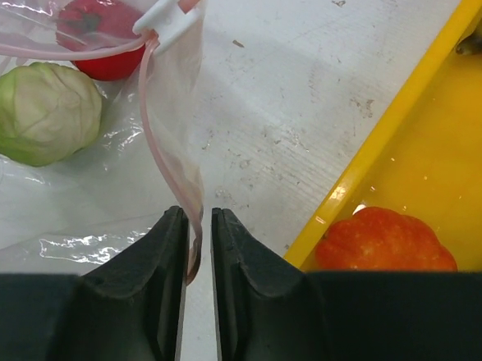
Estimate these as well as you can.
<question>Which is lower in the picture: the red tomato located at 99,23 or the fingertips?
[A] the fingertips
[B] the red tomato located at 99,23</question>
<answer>[A]</answer>
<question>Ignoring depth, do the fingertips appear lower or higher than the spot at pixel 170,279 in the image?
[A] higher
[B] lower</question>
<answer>[A]</answer>
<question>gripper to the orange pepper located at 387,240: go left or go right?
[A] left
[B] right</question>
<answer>[B]</answer>
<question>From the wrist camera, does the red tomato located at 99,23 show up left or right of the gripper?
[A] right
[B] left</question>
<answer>[B]</answer>
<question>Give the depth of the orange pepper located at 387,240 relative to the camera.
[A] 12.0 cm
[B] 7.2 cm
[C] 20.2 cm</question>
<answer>[C]</answer>
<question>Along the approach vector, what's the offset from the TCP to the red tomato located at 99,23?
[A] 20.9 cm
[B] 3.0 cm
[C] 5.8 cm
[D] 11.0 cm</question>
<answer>[A]</answer>
